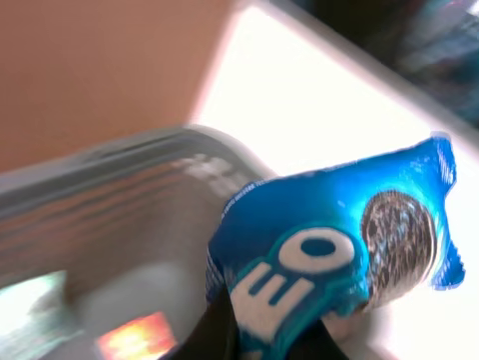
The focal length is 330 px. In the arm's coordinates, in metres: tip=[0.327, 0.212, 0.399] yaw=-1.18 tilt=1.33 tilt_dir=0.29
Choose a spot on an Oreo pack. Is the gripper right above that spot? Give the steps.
Oreo pack: at (329, 241)
Where the gripper would land: (252, 295)
Error right in the image ≈ 0.008 m
Error up in the image ≈ 0.001 m
Image right, in the arm's axes = (cos(yaw), sin(yaw)) = (cos(-1.18), sin(-1.18)) = (0.381, -0.925)
Image up, in the arm's axes = (-sin(yaw), cos(yaw)) = (0.925, 0.381)
Move = error right × image right + error up × image up = 0.008 × (0.381, -0.925) + 0.001 × (0.925, 0.381) = (0.004, -0.007) m
Target = tip + move = (0.327, 0.212) + (0.004, -0.007) = (0.331, 0.205) m
Length of the move = √(0.004² + (-0.007)²) = 0.008 m
Lined up (within 0.02 m)? 0.008 < 0.02, so yes
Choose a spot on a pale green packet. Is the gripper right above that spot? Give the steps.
Pale green packet: at (19, 323)
Where the gripper would land: (252, 295)
Error right in the image ≈ -0.116 m
Error up in the image ≈ 0.087 m (measured in the arm's xy plane; from this camera angle, the point appears below the landing spot)
Image right, in the arm's axes = (cos(yaw), sin(yaw)) = (cos(-1.18), sin(-1.18)) = (0.381, -0.925)
Image up, in the arm's axes = (-sin(yaw), cos(yaw)) = (0.925, 0.381)
Move = error right × image right + error up × image up = -0.116 × (0.381, -0.925) + 0.087 × (0.925, 0.381) = (0.036, 0.140) m
Target = tip + move = (0.327, 0.212) + (0.036, 0.140) = (0.363, 0.352) m
Length of the move = √(0.036² + 0.140²) = 0.145 m
Lined up (within 0.02 m)? 0.145 ≥ 0.02, so no
